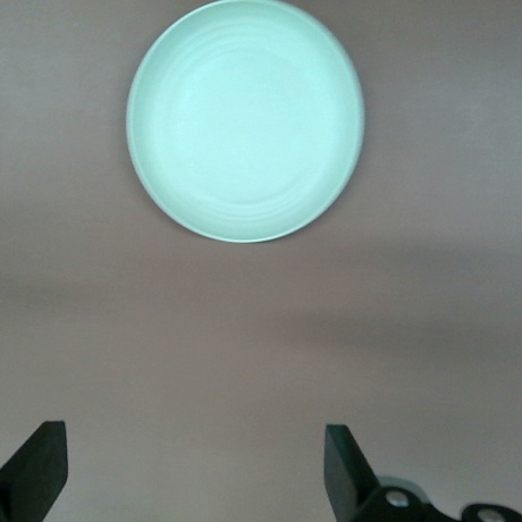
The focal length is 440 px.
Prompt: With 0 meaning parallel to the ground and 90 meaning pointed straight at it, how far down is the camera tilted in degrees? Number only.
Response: 77

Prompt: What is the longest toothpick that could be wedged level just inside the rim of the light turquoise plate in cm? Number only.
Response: 21.9

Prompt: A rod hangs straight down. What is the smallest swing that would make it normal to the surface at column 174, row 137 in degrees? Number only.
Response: 7

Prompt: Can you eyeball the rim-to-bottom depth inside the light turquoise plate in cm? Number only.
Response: 1.7

